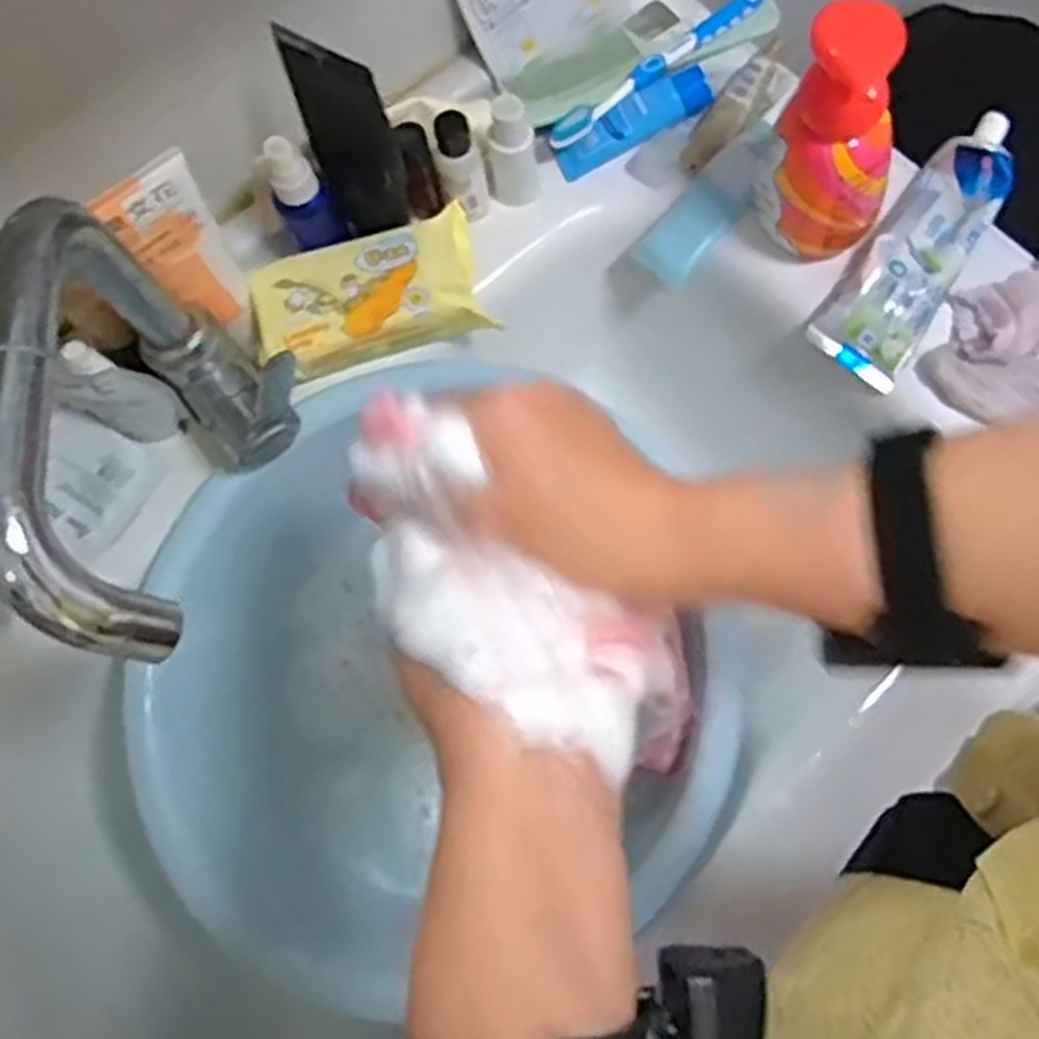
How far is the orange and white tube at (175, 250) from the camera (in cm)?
50.6
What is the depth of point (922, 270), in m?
0.573
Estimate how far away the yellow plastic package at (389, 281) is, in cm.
57.1
